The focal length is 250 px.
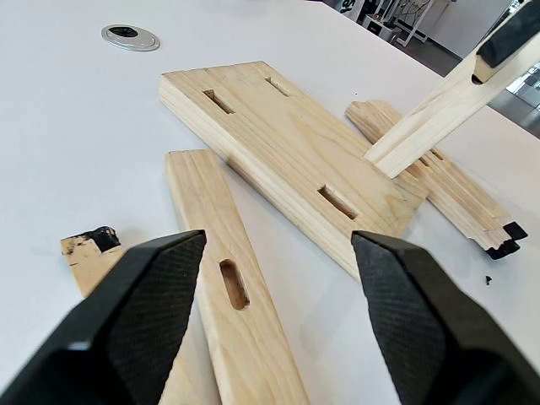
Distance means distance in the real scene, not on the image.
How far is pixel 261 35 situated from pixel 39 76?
0.327 m

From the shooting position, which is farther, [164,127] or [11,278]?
[164,127]

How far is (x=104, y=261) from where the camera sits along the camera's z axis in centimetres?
13.1

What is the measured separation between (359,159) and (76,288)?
0.767 feet

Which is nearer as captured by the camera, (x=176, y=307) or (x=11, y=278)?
(x=176, y=307)

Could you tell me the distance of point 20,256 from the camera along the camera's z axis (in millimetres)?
130

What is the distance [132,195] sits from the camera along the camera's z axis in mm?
172

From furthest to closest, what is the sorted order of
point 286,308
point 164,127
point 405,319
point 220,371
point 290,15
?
point 290,15, point 164,127, point 286,308, point 220,371, point 405,319

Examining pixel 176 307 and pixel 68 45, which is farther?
pixel 68 45

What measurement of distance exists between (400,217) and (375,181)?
0.129 ft

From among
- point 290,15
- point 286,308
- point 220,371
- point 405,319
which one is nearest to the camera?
point 405,319

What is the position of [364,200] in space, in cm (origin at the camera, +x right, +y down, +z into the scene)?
(7.3, -1.7, 20.9)

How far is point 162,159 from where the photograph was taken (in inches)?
7.81

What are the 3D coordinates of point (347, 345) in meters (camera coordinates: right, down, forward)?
(0.044, 0.077, 0.158)

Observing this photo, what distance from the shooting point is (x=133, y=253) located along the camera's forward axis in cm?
7.0

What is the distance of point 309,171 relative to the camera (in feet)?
0.681

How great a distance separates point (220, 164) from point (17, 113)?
0.148 metres

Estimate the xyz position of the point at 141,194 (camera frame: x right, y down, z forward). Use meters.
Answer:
(-0.091, -0.018, 0.174)

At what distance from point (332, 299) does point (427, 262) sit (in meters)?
0.116

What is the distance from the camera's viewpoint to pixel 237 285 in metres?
0.143

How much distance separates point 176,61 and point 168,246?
30.1cm

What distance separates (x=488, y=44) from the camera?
0.469 feet

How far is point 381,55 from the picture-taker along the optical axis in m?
0.568
